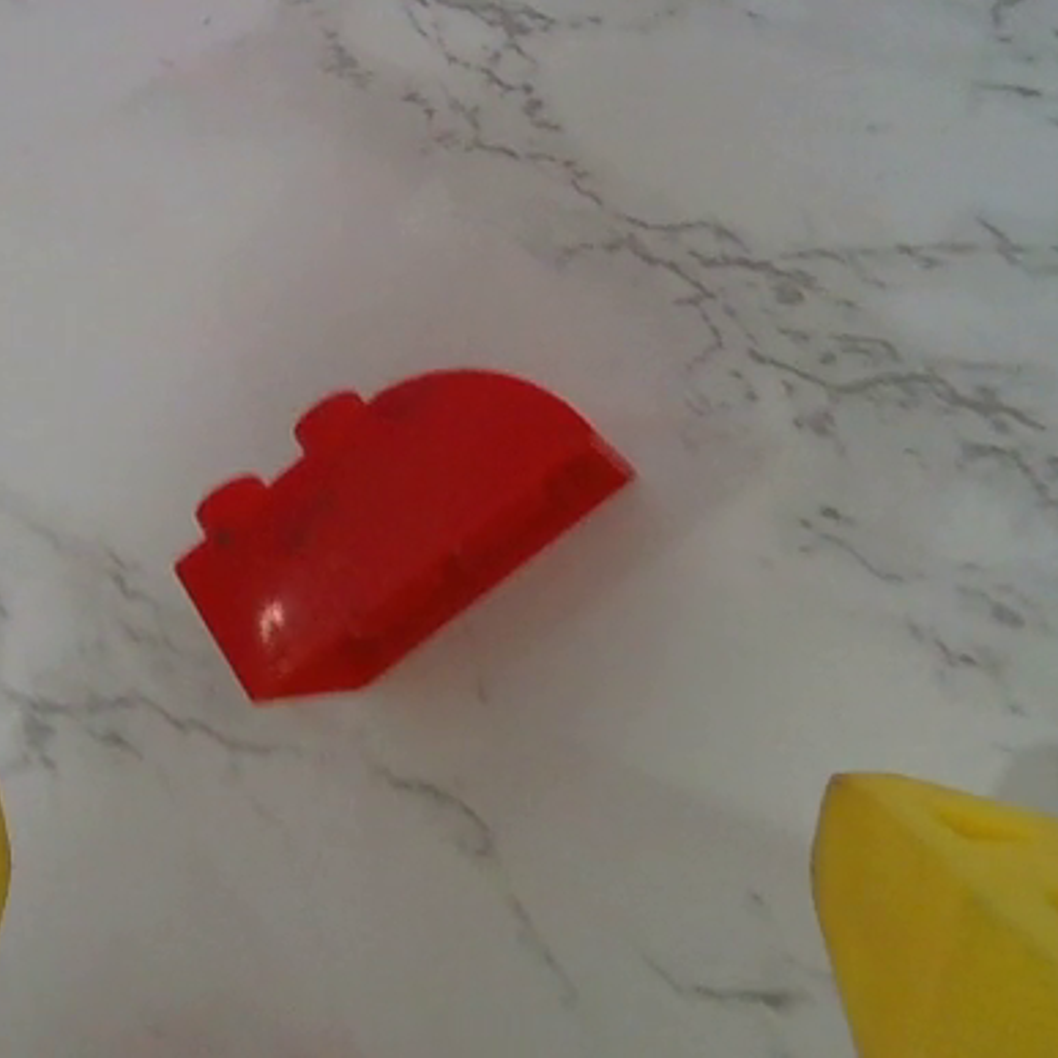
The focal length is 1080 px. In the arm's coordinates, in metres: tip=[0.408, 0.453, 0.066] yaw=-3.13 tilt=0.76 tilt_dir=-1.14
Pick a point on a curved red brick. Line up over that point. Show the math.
Curved red brick: pixel (397, 529)
Where the gripper would land: (542, 783)
Error right in the image: about -0.007 m
Error up in the image: about 0.028 m
Image right, in the arm's axes = (cos(yaw), sin(yaw)) = (cos(-3.13), sin(-3.13)) = (-1.000, -0.012)
Image up, in the arm's axes = (-sin(yaw), cos(yaw)) = (0.012, -1.000)
Move = error right * image right + error up * image up = -0.007 * (-1.000, -0.012) + 0.028 * (0.012, -1.000) = (0.007, -0.028) m
Target = tip + move = (0.408, 0.453) + (0.007, -0.028) = (0.415, 0.425) m
Distance to move = sqrt(0.007^2 + (-0.028)^2) = 0.029 m
Lined up before the move (within 0.02 m)? 0.029 >= 0.02, so no
